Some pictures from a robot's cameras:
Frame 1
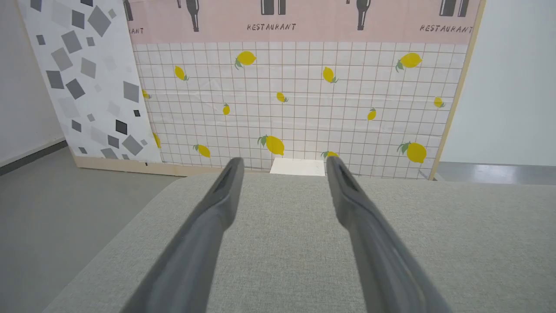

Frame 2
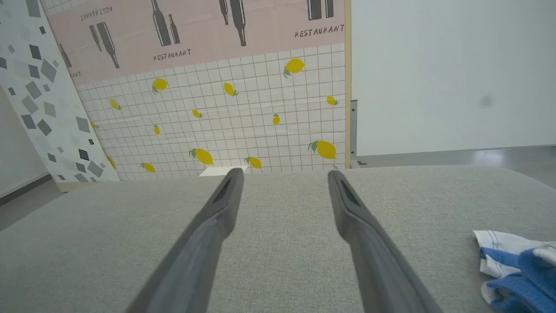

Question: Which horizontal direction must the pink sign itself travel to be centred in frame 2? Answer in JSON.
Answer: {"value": "right"}

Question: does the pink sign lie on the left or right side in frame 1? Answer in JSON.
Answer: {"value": "left"}

